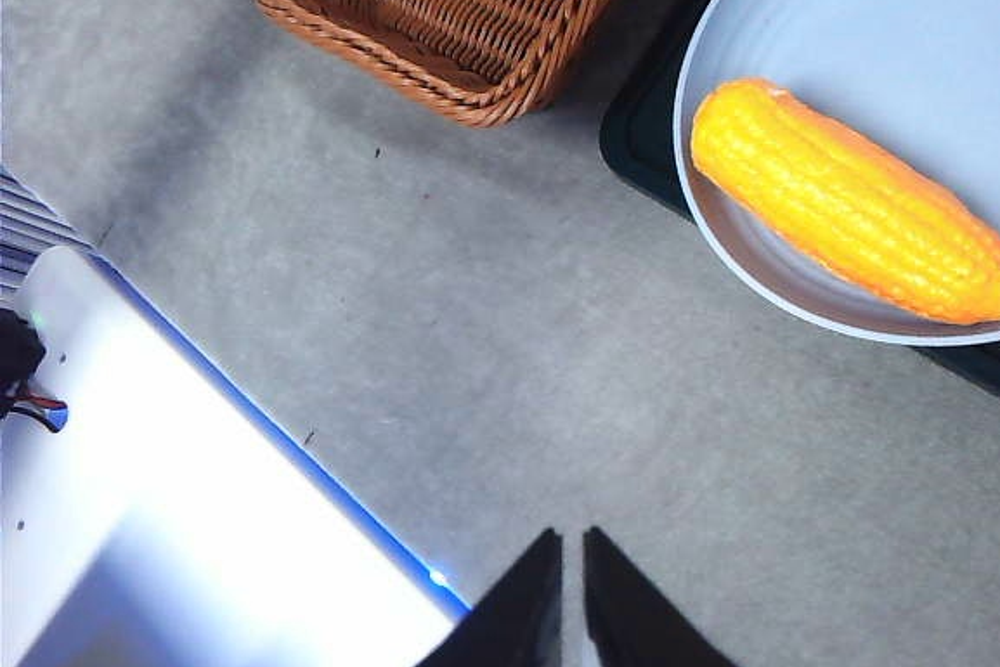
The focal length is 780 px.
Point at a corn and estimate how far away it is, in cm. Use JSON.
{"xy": [829, 191], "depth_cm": 27.8}
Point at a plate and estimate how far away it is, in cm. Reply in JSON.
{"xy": [964, 58], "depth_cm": 31.1}
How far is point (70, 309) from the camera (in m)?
0.501
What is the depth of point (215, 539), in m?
0.419
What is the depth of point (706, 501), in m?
0.323
